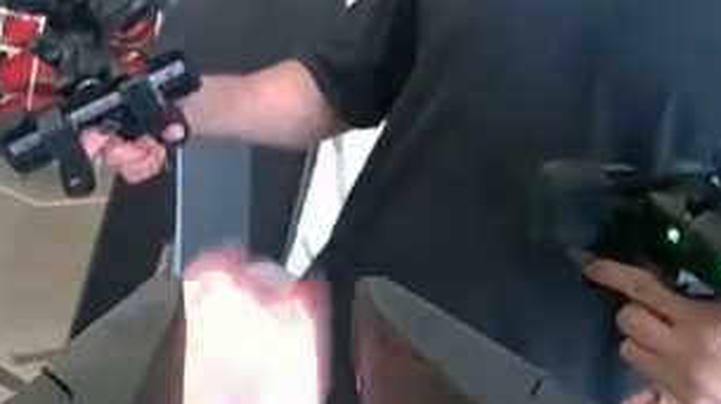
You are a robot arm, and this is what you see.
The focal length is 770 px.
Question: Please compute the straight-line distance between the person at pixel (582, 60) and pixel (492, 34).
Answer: Best guess: 0.068 meters.

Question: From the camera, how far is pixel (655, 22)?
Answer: 0.564 meters from the camera.

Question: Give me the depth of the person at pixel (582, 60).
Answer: Depth: 0.574 meters.

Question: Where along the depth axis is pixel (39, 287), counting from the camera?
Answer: It's about 3.360 meters away.

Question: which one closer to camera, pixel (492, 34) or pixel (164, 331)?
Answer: Pixel (164, 331) is closer to the camera.

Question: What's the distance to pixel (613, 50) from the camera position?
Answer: It's roughly 0.567 meters from the lens.

